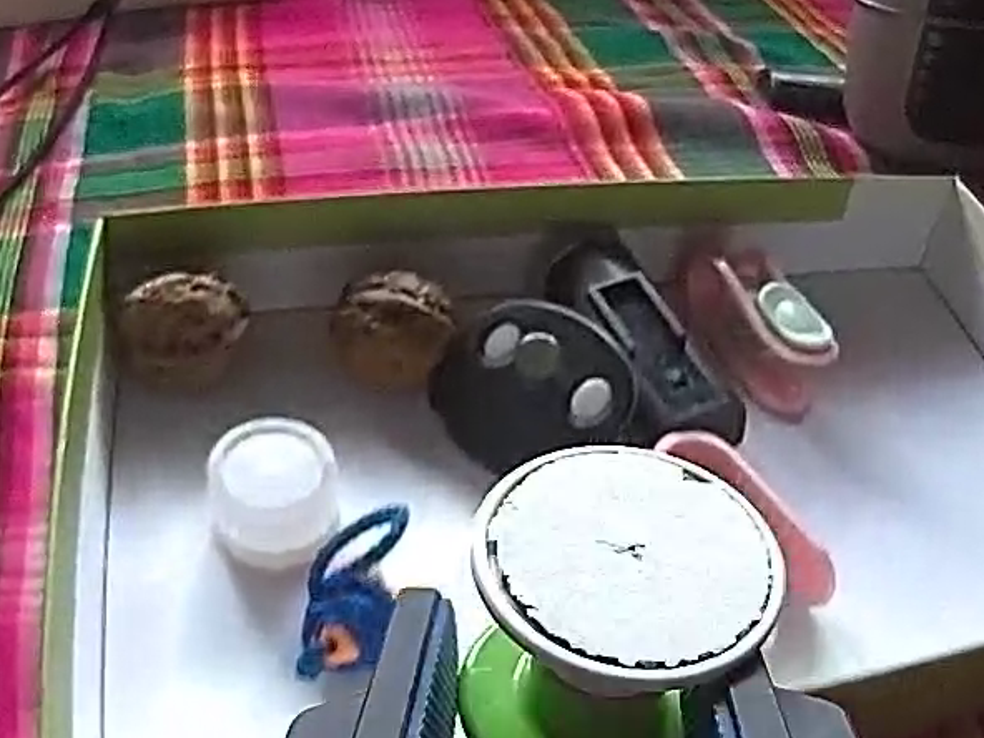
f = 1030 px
Q: To stretch a string straight from the camera to one object, which needs the shorter string, the white cap at (271, 491) or the green suction cup?
A: The green suction cup.
Q: Which way should a wrist camera swing, right or left, to re-center its view from the white cap at (271, 491) to the black key fob?
A: Right.
Q: If the white cap at (271, 491) were mistakenly moved to exactly where the black key fob is, would it shift to the right or left?
A: Right.
